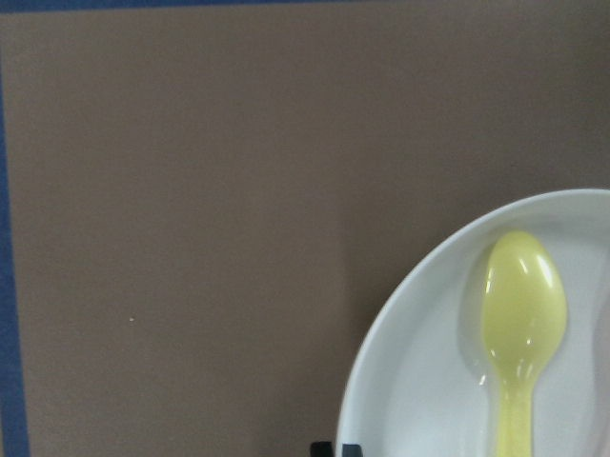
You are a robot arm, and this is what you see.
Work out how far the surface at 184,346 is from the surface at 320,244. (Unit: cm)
Estimated: 7.0 cm.

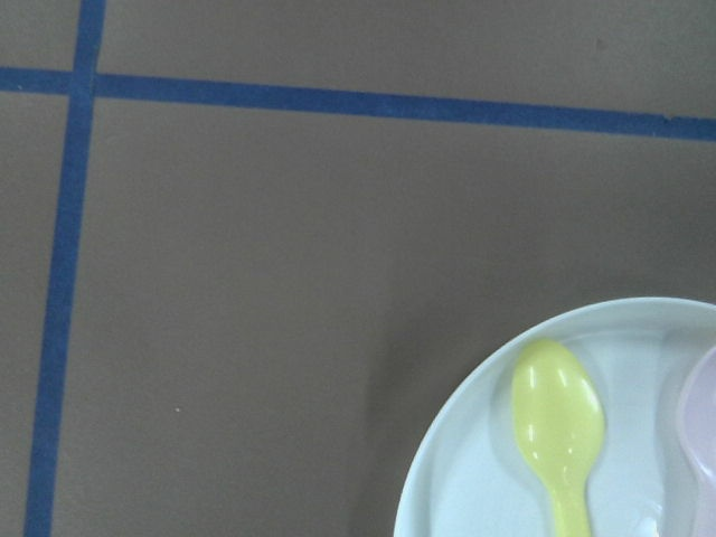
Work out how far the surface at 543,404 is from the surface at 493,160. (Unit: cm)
Estimated: 9.7 cm.

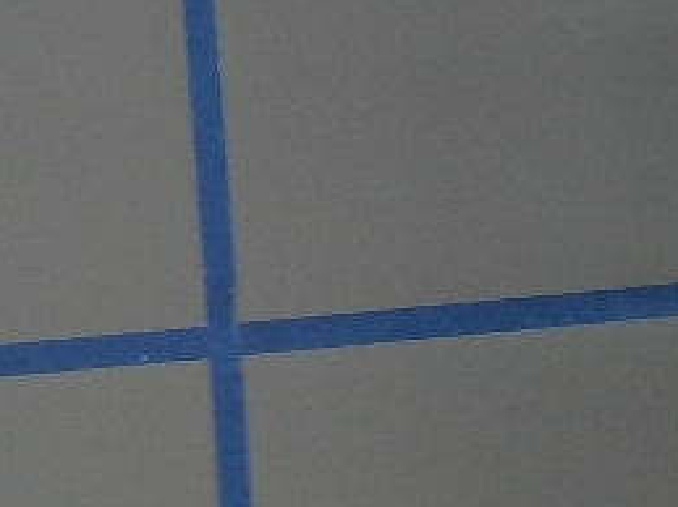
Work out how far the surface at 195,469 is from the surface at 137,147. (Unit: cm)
Estimated: 10.0 cm.

